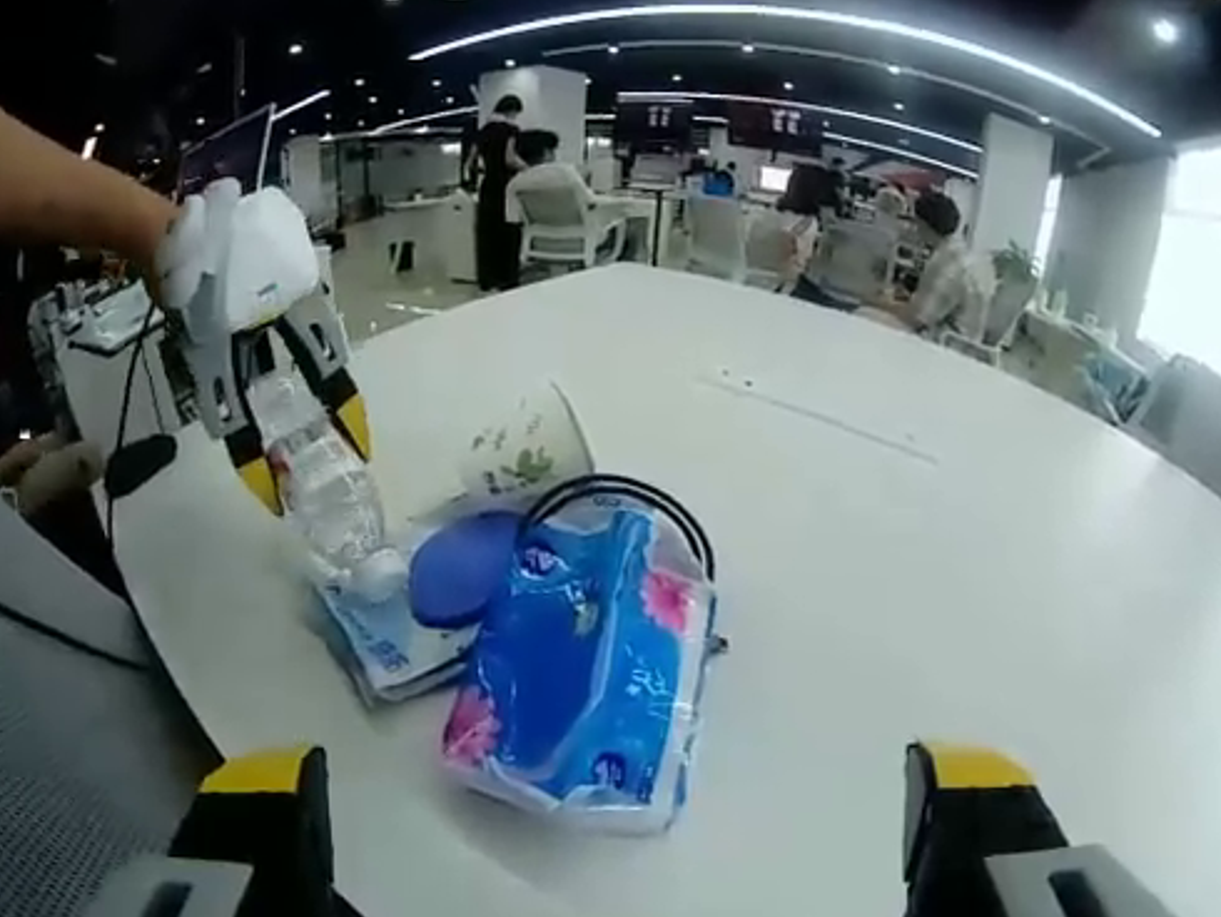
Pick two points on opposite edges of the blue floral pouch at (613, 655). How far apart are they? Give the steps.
True size ≈ 10.6 cm
Endpoints: (486, 614), (701, 684)
Size in pixels = √((701 - 486)² + (684 - 614)²) = 226 px
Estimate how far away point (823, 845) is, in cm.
19.4
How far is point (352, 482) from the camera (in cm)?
28.2
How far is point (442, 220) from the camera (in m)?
3.729
